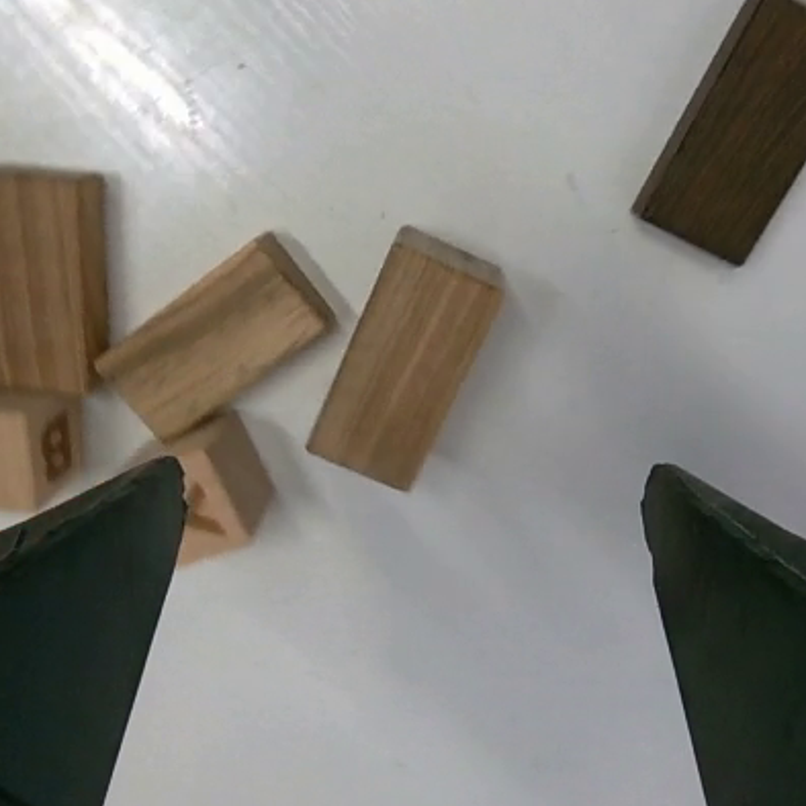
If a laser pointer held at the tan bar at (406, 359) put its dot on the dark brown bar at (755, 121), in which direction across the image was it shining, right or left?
right

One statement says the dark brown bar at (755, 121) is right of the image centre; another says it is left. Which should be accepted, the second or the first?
the first

